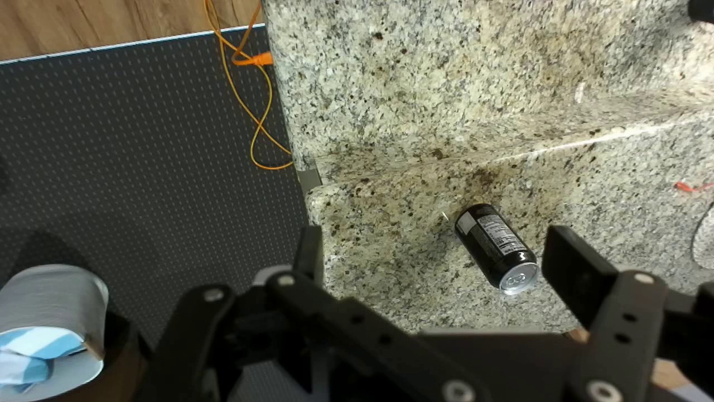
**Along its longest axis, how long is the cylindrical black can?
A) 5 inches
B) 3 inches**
A

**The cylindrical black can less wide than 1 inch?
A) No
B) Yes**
A

